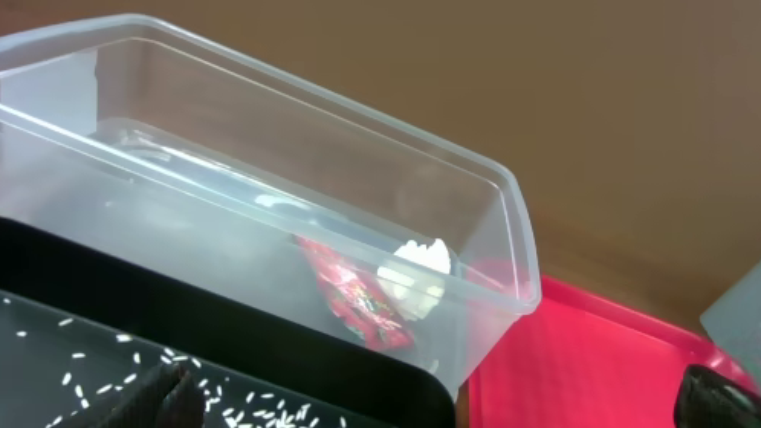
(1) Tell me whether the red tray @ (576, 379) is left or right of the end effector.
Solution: Right.
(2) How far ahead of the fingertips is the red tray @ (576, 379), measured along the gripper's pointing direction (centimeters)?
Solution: Roughly 22 centimeters.
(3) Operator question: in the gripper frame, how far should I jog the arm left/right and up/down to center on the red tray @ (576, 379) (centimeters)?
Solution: Right 11 centimeters; down 22 centimeters.
